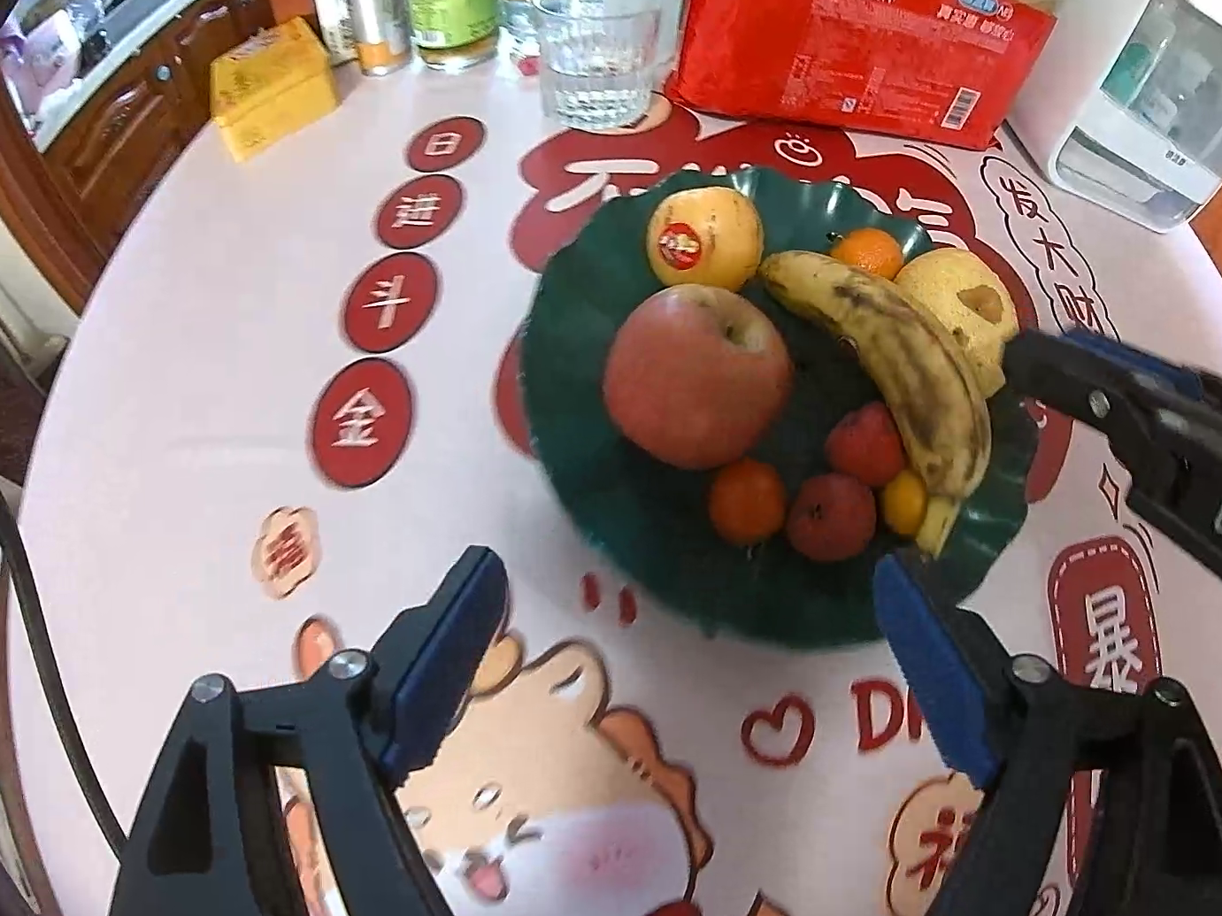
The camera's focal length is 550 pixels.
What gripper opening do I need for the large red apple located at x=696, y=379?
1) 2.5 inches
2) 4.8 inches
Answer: 1
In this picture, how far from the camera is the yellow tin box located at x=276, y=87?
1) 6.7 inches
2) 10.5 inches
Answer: 2
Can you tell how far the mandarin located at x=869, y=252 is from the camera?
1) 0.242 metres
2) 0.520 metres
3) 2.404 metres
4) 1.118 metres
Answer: 1
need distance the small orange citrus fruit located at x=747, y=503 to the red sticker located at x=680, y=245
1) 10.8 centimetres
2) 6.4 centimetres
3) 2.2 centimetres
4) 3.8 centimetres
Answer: 1
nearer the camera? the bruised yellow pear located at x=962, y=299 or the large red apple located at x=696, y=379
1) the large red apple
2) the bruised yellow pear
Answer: 1
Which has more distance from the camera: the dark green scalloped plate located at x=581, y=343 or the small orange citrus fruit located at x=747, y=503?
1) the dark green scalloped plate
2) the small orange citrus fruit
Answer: 1
